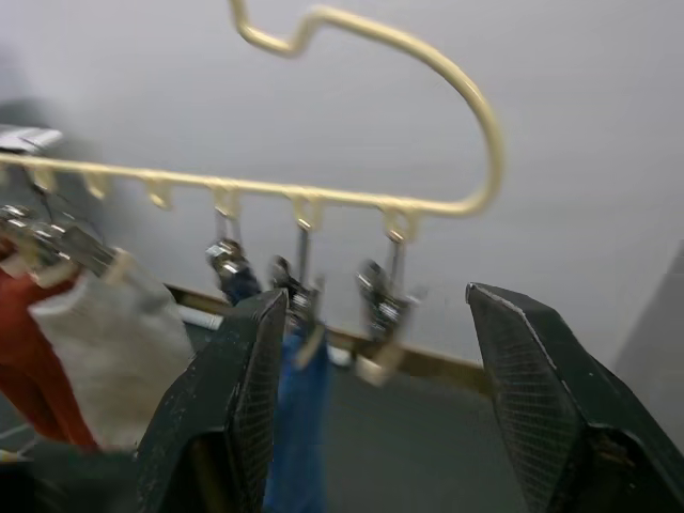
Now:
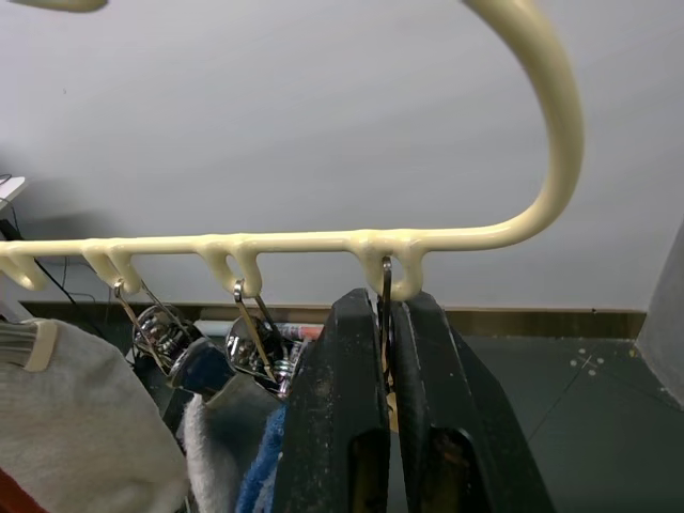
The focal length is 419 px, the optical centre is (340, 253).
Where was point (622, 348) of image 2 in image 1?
hidden
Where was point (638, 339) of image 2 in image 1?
hidden
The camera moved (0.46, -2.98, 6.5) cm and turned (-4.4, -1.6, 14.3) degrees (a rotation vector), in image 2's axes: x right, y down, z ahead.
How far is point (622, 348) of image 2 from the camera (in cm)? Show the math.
Match in image 1: hidden, so can't triangulate
Depth by eye ≈ 99.3 cm
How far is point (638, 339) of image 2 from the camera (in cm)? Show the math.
Match in image 1: hidden, so can't triangulate
Depth by eye ≈ 99.8 cm
